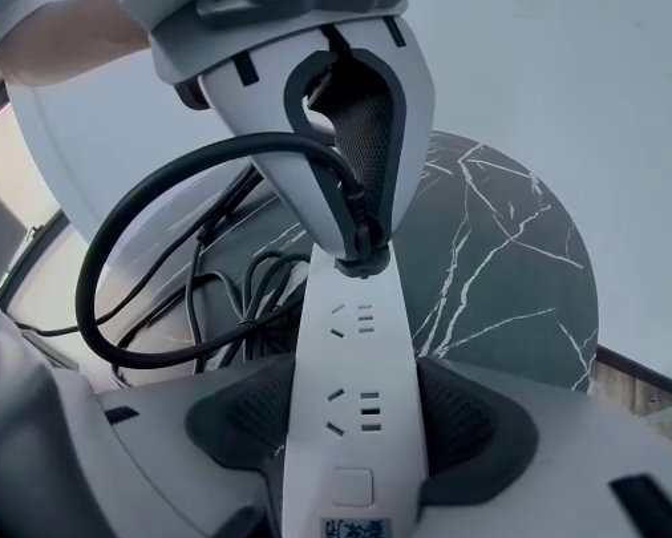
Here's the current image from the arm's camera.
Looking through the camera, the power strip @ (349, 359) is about 8.9 centimeters away.
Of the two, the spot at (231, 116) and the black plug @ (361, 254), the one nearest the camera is the spot at (231, 116).
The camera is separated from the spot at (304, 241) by 18.7 centimeters.
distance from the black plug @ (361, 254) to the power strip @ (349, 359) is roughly 5.2 centimeters
